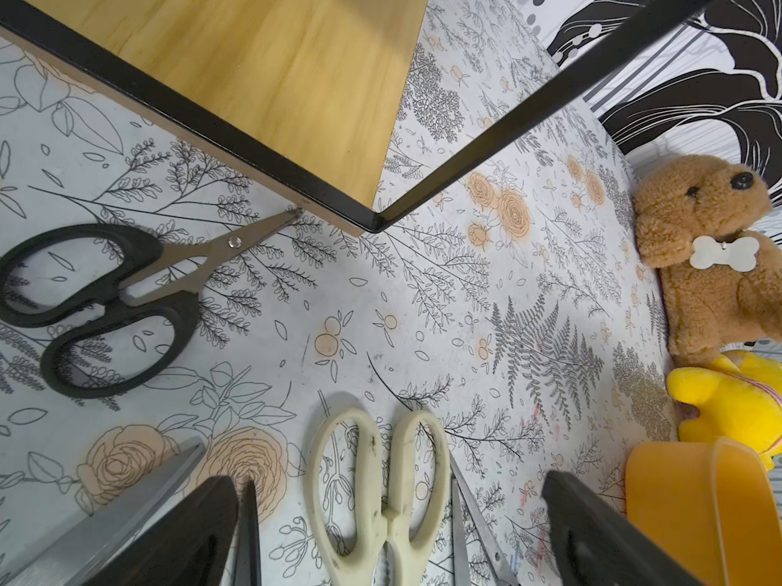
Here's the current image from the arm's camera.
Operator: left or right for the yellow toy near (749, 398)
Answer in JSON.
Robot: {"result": "right"}
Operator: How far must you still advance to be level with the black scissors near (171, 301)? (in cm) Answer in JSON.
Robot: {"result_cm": 5.6}
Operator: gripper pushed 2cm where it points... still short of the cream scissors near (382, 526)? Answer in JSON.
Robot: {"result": true}
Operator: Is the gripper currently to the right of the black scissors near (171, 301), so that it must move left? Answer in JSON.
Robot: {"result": true}
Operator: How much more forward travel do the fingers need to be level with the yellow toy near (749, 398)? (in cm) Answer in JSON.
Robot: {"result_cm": 19.5}
